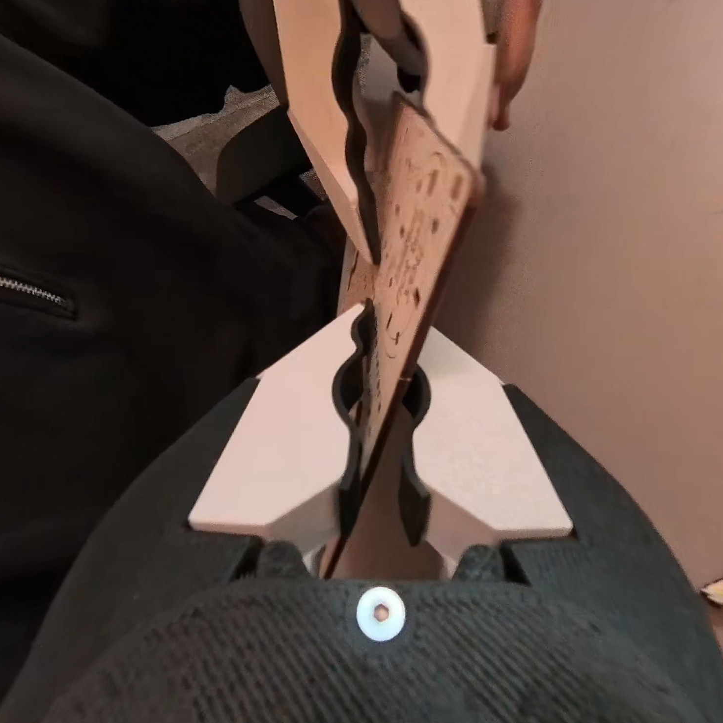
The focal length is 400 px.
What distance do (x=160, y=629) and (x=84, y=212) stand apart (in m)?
0.292

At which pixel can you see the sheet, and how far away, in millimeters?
[427, 215], 88 millimeters

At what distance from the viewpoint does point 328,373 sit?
98 mm

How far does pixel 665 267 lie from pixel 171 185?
1.060ft

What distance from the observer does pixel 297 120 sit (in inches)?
5.67

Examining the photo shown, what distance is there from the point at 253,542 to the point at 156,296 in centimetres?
27.3

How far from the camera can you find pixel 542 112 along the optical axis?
229mm

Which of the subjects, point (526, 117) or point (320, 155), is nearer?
point (320, 155)

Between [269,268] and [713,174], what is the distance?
0.305 metres

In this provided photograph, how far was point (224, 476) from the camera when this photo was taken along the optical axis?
7.5cm

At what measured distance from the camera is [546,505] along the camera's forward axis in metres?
0.067

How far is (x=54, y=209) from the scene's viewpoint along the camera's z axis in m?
0.253

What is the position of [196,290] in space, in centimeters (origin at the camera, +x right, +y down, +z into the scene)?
(-12.7, -5.7, 31.2)

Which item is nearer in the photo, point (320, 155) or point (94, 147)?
point (320, 155)

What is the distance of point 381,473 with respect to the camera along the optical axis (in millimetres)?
277

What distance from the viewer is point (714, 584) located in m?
0.167

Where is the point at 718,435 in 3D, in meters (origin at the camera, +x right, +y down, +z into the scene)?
(0.161, 0.033, 0.171)

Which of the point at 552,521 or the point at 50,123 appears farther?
the point at 50,123
